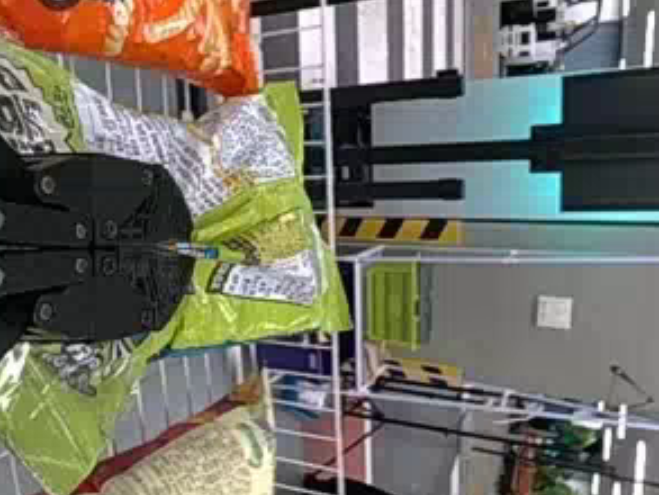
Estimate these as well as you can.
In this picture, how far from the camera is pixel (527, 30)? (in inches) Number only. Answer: 334.1
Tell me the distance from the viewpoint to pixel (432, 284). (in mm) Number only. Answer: 2084
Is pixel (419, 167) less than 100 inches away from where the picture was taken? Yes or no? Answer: Yes.
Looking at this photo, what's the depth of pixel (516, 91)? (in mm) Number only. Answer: 1866
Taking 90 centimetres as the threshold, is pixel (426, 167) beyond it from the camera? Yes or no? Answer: Yes.
